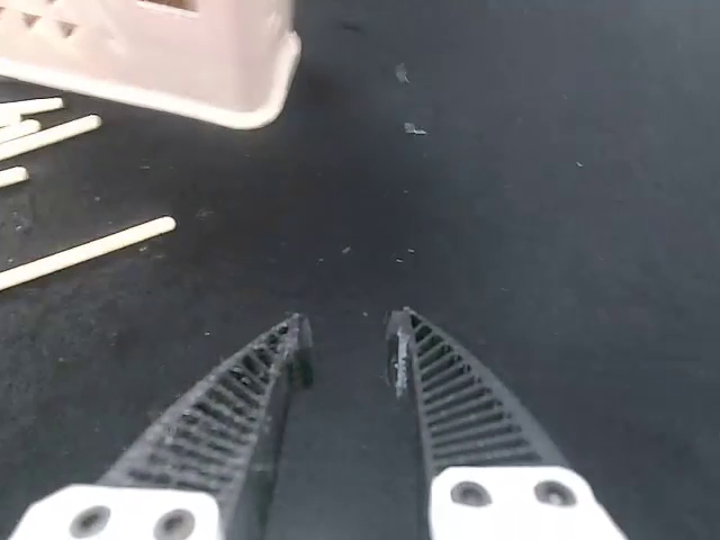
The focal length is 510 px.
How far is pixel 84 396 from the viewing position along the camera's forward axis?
0.18 m

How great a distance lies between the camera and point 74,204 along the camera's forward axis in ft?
0.68

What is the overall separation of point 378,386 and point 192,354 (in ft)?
0.23

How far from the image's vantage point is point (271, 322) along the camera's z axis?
0.639ft

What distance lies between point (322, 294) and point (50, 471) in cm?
10.8

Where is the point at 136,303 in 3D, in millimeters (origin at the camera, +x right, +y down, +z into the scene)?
(-81, 15, 192)

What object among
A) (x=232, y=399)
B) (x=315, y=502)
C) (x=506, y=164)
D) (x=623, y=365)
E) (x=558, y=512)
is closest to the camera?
(x=558, y=512)

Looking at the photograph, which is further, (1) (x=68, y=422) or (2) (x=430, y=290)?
(2) (x=430, y=290)

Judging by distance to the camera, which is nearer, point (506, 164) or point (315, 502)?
point (315, 502)

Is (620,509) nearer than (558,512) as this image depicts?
No

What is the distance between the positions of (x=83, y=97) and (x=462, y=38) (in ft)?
0.63

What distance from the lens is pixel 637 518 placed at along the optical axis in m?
0.18

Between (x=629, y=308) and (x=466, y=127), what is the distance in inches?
4.31

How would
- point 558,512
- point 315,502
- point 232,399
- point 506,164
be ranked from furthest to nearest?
point 506,164 > point 315,502 > point 232,399 > point 558,512

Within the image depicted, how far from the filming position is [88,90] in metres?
0.23

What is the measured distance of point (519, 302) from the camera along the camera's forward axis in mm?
209

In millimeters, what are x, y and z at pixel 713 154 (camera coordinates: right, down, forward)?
(181, -54, 257)

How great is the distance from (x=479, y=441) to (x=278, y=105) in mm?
193

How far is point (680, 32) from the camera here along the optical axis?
0.978ft

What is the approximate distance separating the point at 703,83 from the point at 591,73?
66 mm

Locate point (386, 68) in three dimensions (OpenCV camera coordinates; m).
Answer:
(0.017, -0.099, 0.260)

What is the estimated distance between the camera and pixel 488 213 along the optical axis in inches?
8.94

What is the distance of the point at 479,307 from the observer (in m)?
0.21
